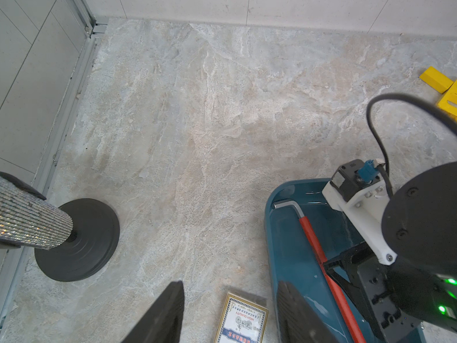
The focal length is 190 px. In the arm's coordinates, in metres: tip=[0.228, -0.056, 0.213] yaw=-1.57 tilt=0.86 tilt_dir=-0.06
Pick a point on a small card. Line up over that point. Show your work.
Small card: at (244, 316)
Where the gripper would land: (223, 269)
Gap right in the image ≈ 0.028 m
Gap up in the image ≈ -0.051 m
Image right, in the arm's axes = (cos(yaw), sin(yaw)) = (cos(-1.57), sin(-1.57)) = (0.001, -1.000)
Image up, in the arm's axes = (-sin(yaw), cos(yaw)) = (1.000, 0.001)
Move = gap right · image right + gap up · image up = 0.028 · (0.001, -1.000) + (-0.051) · (1.000, 0.001) = (-0.051, -0.028) m
Goal = tip + move = (0.228, -0.056) + (-0.051, -0.028) = (0.177, -0.084) m
Distance to move = √((-0.051)² + (-0.028)²) = 0.058 m
Already lined up (within 0.02 m)? 0.058 ≥ 0.02, so no
